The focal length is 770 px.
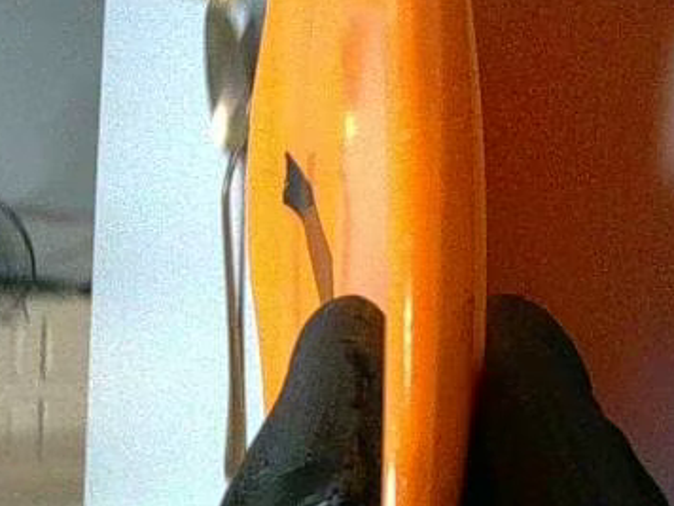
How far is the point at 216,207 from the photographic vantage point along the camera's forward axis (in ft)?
1.14

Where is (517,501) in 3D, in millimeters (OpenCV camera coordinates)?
(15, 20, 61)

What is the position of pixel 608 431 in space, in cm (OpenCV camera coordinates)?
(2.4, 1.6, 6.6)

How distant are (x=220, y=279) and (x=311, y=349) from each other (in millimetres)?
262

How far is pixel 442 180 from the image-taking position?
0.06 meters

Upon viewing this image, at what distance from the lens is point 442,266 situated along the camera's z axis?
6.1 cm

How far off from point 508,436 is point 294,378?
0.072 feet

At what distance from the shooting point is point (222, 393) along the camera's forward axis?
321mm

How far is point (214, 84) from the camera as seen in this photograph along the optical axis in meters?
0.30

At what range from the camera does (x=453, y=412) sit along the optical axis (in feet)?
0.20

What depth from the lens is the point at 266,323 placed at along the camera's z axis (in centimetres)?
21.8

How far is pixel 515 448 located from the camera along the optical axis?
2.51 inches

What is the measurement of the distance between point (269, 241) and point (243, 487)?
0.15m

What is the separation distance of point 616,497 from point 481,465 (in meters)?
0.01

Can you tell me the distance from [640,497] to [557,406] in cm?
1.0

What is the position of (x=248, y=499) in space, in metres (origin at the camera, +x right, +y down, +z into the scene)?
(-0.007, 0.021, 0.065)

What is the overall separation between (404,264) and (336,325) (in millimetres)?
21

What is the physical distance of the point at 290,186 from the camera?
0.19 metres
